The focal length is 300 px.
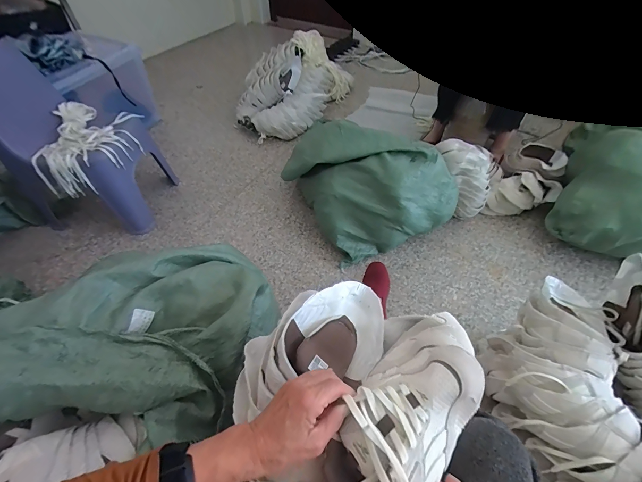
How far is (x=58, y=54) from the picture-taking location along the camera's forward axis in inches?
42.44

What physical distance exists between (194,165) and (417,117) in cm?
115.1

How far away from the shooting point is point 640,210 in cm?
87.1

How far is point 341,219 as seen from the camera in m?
1.008

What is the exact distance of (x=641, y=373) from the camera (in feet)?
1.797

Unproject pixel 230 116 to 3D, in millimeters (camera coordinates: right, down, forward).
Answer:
(-501, -689, 1671)

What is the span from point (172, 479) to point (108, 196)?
1.046m

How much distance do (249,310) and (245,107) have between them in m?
1.220

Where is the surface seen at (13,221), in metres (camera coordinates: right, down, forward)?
(-1.120, -0.071, 1.101)

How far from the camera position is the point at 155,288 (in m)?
0.610

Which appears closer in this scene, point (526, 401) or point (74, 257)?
point (526, 401)

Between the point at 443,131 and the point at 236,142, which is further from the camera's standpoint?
the point at 236,142

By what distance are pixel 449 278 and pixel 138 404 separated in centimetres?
93.8

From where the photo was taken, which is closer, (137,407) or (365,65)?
(137,407)

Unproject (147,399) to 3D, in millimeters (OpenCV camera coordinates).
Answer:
(-281, 257, 489)

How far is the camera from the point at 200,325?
0.614 meters

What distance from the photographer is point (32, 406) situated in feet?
1.441

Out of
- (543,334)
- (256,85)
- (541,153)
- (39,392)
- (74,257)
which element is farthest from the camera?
(256,85)

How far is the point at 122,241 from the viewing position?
1.130 m

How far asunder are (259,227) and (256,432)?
924mm

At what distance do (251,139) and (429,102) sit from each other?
91.3 cm

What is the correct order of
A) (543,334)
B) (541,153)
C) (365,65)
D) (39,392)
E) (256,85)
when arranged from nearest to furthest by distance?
1. (39,392)
2. (543,334)
3. (541,153)
4. (256,85)
5. (365,65)

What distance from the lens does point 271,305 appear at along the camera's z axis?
2.351 feet
